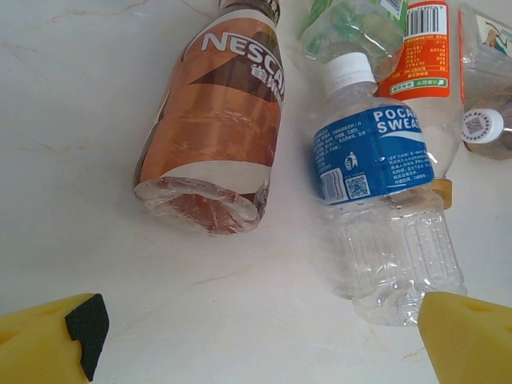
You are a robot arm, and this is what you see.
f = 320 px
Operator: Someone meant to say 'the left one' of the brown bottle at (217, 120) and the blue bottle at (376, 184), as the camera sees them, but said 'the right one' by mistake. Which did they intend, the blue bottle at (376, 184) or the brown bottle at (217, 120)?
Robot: the brown bottle
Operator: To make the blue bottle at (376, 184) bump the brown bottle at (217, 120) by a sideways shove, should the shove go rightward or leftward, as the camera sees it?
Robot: leftward
